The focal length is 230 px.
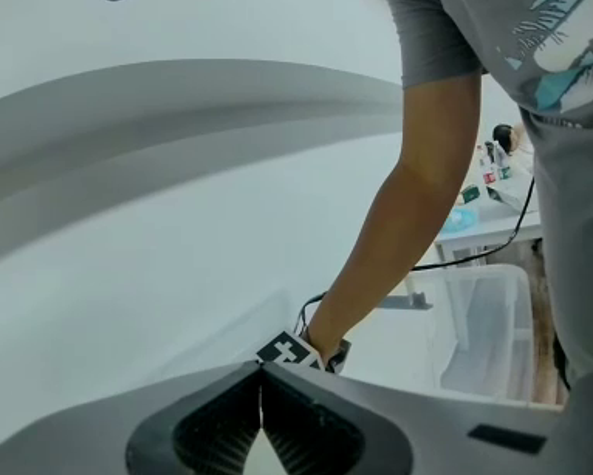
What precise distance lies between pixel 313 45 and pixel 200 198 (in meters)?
0.460

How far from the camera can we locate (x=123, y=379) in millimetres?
280

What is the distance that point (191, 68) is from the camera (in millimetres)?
302

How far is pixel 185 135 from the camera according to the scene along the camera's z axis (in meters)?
0.417

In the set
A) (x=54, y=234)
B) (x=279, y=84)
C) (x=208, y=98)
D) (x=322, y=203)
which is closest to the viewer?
(x=54, y=234)

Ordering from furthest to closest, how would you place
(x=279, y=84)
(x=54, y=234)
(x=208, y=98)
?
(x=279, y=84) > (x=208, y=98) > (x=54, y=234)

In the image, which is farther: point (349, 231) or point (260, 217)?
point (349, 231)

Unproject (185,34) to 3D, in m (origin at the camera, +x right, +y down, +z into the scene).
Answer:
(-0.162, -0.322, 0.272)

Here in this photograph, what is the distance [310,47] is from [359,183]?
0.432 metres

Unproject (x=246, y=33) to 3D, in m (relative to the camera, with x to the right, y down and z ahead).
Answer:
(-0.080, -0.387, 0.353)

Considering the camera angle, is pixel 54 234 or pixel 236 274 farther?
pixel 236 274

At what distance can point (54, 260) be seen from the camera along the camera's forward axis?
9.68 inches

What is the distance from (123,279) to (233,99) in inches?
17.34

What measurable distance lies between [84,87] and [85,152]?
0.434 feet

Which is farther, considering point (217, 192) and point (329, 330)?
point (217, 192)

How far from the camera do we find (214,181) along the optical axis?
1.461 ft

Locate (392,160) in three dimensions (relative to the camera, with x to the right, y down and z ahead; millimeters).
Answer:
(416, -330, 966)

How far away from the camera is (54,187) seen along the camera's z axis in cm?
25.6

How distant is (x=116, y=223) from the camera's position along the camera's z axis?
12.52 inches

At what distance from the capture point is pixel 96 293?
0.924 ft

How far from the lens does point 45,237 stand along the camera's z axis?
0.240 m

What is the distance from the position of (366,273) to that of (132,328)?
0.365 meters

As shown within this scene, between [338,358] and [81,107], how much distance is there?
0.547 meters
